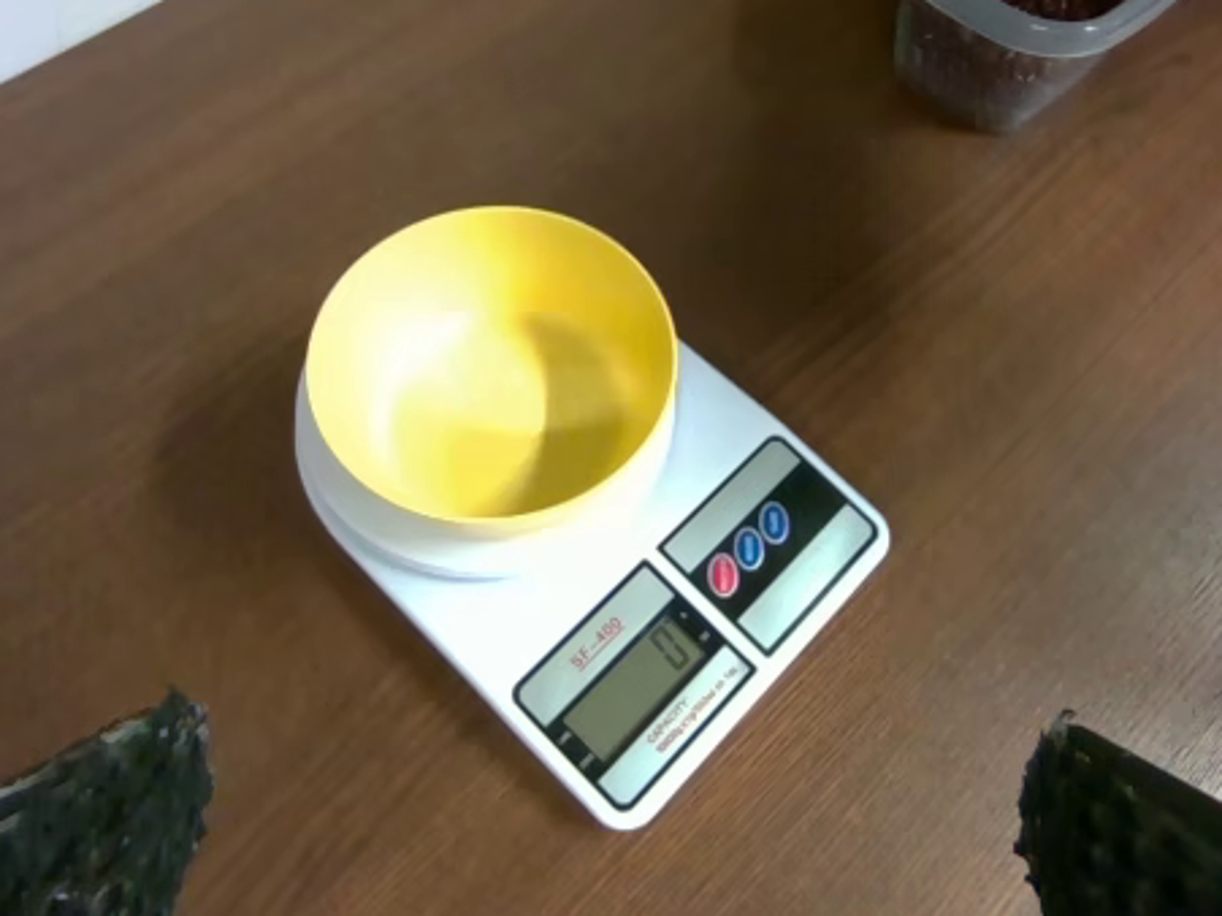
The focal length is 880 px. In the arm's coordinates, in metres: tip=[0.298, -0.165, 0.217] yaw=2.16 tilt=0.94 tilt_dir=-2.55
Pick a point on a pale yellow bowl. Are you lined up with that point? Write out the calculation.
Pale yellow bowl: at (494, 342)
Spot straight below the gripper: (629, 866)
Error right in the image: about -0.051 m
Error up in the image: about 0.179 m
Image right, in the arm's axes = (cos(yaw), sin(yaw)) = (cos(2.16), sin(2.16)) = (-0.556, 0.831)
Image up, in the arm's axes = (-sin(yaw), cos(yaw)) = (-0.831, -0.556)
Move = error right * image right + error up * image up = -0.051 * (-0.556, 0.831) + 0.179 * (-0.831, -0.556) = (-0.120, -0.142) m
New position = tip + move = (0.298, -0.165) + (-0.120, -0.142) = (0.178, -0.307) m
Distance to move = sqrt((-0.120)^2 + (-0.142)^2) = 0.186 m
Lined up (within 0.02 m)? 0.186 >= 0.02, so no
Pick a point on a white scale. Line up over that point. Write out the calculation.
White scale: at (619, 646)
Spot straight below the gripper: (629, 866)
Error right in the image: about -0.004 m
Error up in the image: about 0.070 m
Image right, in the arm's axes = (cos(yaw), sin(yaw)) = (cos(2.16), sin(2.16)) = (-0.556, 0.831)
Image up, in the arm's axes = (-sin(yaw), cos(yaw)) = (-0.831, -0.556)
Move = error right * image right + error up * image up = -0.004 * (-0.556, 0.831) + 0.070 * (-0.831, -0.556) = (-0.056, -0.042) m
New position = tip + move = (0.298, -0.165) + (-0.056, -0.042) = (0.242, -0.207) m
Distance to move = sqrt((-0.056)^2 + (-0.042)^2) = 0.070 m
Lined up before the move (within 0.02 m)? 0.070 >= 0.02, so no
